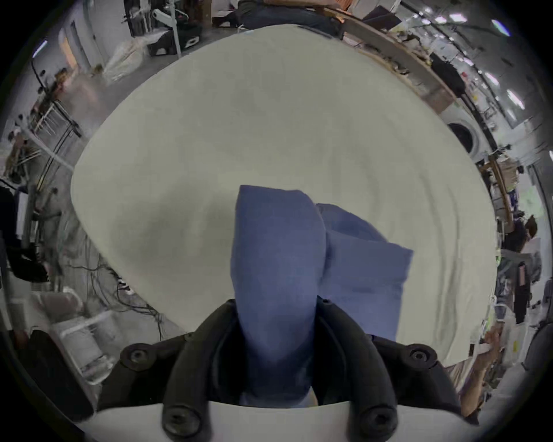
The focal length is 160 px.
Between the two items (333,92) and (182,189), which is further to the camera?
(333,92)

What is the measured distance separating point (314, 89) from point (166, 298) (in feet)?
1.332

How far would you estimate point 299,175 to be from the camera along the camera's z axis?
0.227 meters

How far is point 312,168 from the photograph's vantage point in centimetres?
23.1

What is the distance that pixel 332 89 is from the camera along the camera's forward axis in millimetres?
228

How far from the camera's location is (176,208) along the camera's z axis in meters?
0.188

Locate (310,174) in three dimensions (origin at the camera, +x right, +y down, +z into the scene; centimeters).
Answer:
(5.0, -6.9, 23.1)

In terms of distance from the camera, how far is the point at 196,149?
191mm

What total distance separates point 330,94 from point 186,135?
246 mm

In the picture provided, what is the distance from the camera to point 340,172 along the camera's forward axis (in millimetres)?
242

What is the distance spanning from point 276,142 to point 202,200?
5.06 inches

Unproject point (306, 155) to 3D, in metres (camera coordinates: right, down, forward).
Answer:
(0.043, -0.096, 0.225)

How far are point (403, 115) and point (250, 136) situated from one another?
1.248 feet

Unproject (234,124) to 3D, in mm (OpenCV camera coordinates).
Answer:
(-59, -135, 197)

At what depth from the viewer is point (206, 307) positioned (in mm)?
196

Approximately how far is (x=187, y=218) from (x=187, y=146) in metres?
0.100

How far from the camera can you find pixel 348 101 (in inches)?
8.95

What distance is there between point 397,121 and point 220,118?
0.356 meters

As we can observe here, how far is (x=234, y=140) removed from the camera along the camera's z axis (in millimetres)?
200

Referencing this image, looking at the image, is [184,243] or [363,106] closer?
[184,243]

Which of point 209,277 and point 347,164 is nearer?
point 209,277
